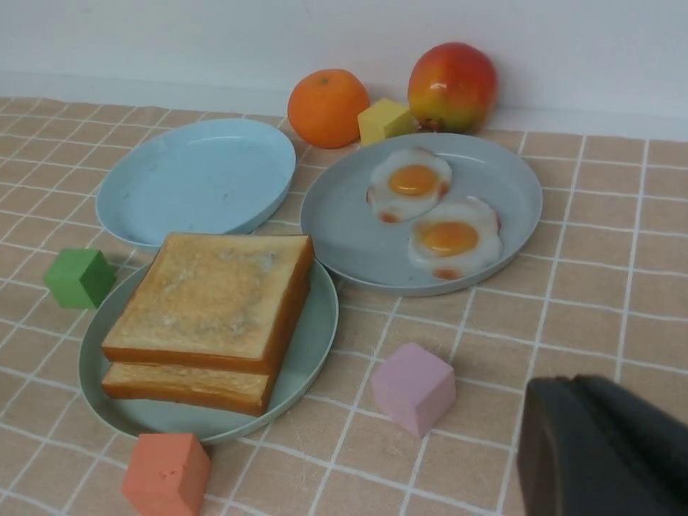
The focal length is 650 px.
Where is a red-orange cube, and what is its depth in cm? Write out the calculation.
Position in the image: (165, 473)
Endpoints: (125, 474), (209, 474)
Size in the image = 209 - 125 = 84 px
True size: about 4.9 cm
Depth = focal length * true size / size in the image = 650 * 4.9 / 84 = 37.9 cm
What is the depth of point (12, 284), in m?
0.582
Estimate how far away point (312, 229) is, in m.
0.531
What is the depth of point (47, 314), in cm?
54.2
